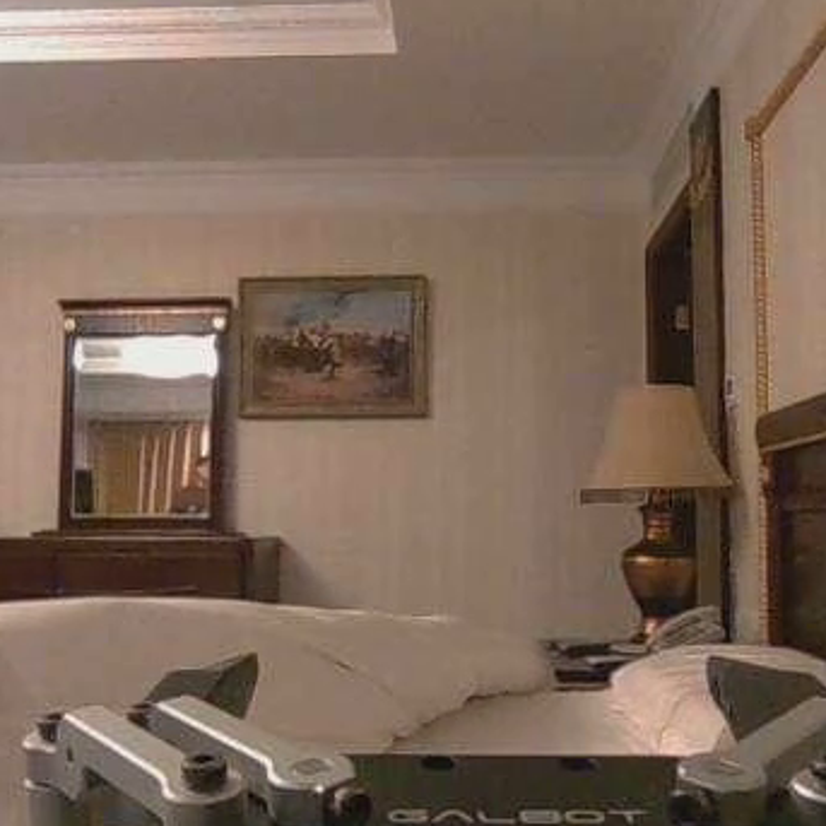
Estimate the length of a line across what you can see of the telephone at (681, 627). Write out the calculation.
Physical size ≈ 16.1 cm
Edges: (654, 632), (720, 622)
Apparent size = sqrt((720 - 654)^2 + (632 - 622)^2) = 67 px
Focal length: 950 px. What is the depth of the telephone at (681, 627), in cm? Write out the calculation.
Depth = focal length * physical size / apparent size = 950 * 16.1 / 67 = 228.3 cm
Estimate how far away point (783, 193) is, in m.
2.20
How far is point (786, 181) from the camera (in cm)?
218.0
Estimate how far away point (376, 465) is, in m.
3.87
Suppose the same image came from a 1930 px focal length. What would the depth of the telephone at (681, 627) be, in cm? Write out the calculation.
Depth = focal length * physical size / apparent size = 1930 * 16.1 / 67 = 463.8 cm
